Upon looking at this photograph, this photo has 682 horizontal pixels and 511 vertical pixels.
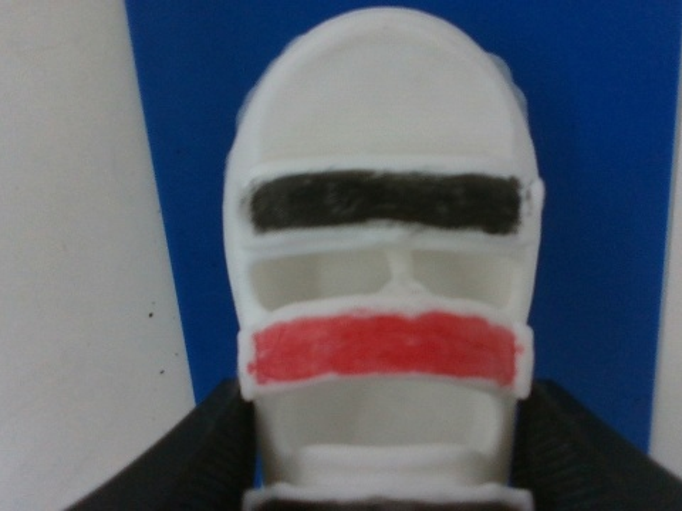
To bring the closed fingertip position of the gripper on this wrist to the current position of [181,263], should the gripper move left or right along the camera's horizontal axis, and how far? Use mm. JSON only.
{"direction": "left", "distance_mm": 44}

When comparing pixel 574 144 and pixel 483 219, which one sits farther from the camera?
pixel 574 144

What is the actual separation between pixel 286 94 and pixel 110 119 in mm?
58

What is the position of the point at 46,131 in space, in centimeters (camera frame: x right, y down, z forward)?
(-6.3, -2.7, 13.8)

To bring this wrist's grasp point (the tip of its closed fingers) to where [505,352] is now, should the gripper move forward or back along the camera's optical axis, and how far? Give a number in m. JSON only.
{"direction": "back", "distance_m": 0.025}

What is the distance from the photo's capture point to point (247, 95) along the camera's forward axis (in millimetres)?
134

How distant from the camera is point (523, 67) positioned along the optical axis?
132 mm

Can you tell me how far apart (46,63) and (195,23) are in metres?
0.033

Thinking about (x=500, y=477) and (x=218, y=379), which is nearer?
(x=500, y=477)

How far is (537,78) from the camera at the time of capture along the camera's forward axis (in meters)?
0.132

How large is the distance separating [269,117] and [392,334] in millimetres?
37

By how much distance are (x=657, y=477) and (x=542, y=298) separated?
65 millimetres

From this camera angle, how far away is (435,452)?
0.091 metres

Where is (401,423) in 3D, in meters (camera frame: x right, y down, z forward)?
(0.009, 0.024, 0.091)

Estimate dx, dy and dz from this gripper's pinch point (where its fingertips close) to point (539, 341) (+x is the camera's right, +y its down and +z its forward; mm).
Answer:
(38, -13, 29)

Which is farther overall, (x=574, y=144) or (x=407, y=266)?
(x=574, y=144)

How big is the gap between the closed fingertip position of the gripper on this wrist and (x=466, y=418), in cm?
3.0

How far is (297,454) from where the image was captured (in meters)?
0.092

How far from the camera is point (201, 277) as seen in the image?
14.6 centimetres

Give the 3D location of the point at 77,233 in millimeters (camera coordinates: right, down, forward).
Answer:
(-59, -5, 144)

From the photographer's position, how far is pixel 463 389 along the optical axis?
9.2cm

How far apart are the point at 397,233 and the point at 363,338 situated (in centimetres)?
1.6

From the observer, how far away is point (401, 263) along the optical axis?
93 millimetres

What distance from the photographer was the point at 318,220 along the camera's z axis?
94 mm

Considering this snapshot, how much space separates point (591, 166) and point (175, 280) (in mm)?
95
